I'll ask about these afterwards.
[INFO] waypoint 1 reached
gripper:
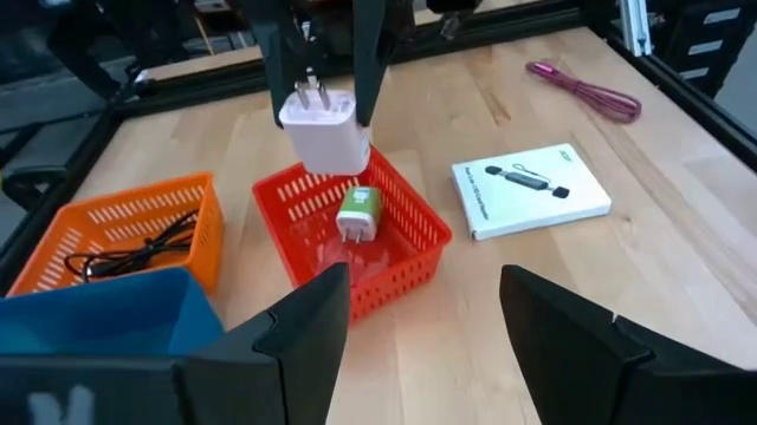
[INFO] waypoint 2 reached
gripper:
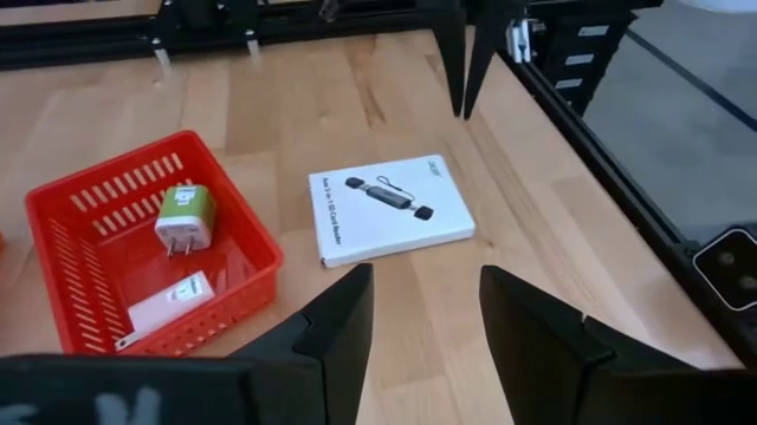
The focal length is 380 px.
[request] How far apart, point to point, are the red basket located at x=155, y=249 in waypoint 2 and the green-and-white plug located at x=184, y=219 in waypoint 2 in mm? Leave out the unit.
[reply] 46
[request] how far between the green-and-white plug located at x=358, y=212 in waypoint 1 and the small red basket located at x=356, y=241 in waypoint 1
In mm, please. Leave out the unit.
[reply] 31
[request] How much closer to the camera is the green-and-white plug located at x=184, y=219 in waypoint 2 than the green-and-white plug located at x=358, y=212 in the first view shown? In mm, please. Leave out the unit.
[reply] 60
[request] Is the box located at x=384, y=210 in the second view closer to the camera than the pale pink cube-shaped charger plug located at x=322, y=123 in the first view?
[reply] nope
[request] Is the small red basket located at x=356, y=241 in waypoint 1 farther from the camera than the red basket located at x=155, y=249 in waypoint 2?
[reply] yep
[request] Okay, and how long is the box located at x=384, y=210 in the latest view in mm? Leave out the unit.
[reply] 118
